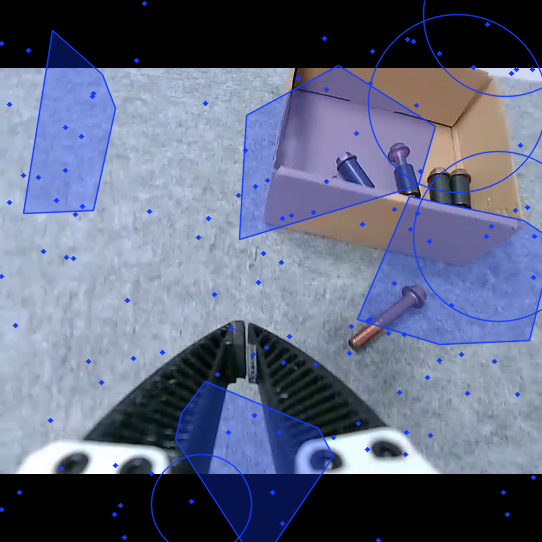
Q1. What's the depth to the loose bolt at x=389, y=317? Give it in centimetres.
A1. The loose bolt at x=389, y=317 has a depth from the camera of 27.0 cm.

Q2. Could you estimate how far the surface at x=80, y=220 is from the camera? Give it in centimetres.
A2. The surface at x=80, y=220 appears at a camera distance of 29.8 cm.

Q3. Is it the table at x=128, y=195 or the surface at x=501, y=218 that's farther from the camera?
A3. Of the table at x=128, y=195 and the surface at x=501, y=218, the one farther from the camera is the table at x=128, y=195.

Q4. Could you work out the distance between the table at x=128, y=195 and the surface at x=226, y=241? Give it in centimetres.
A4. In the real scene, the table at x=128, y=195 and the surface at x=226, y=241 are separated by 9.0 cm, point to point.

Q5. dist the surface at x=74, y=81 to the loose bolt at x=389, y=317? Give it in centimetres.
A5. From the surface at x=74, y=81 to the loose bolt at x=389, y=317 it is 35.3 cm.

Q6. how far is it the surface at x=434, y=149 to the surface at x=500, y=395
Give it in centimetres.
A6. Measured in 3D, the distance from the surface at x=434, y=149 to the surface at x=500, y=395 is 21.4 cm.

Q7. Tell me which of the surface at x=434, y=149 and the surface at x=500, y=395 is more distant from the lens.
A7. Out of the surface at x=434, y=149 and the surface at x=500, y=395, the one further from the camera is the surface at x=434, y=149.

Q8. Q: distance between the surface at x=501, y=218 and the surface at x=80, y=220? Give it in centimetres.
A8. Going straight from the surface at x=501, y=218 to the surface at x=80, y=220 covers 30.1 cm.

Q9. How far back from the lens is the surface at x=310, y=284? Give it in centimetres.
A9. The surface at x=310, y=284 sits 28.6 cm from the camera.

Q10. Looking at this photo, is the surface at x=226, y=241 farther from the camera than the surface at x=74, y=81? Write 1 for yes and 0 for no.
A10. 0

